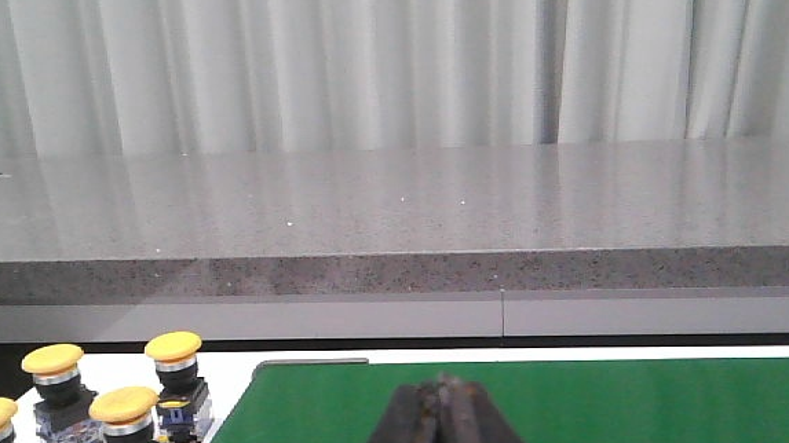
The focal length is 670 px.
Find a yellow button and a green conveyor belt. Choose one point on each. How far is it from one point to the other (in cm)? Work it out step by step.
Yellow button: pixel (121, 406), depth: about 40.6 cm
Green conveyor belt: pixel (645, 434), depth: about 36.3 cm
Difference in the image plane: about 29.9 cm
Depth difference = 40.6 - 36.3 = 4.3 cm
Distance = sqrt(difference in the image plane^2 + depth difference^2) = sqrt(29.9^2 + 4.3^2) = 30.2 cm
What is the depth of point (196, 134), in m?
1.144
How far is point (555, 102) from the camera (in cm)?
109.3
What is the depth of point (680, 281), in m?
0.593
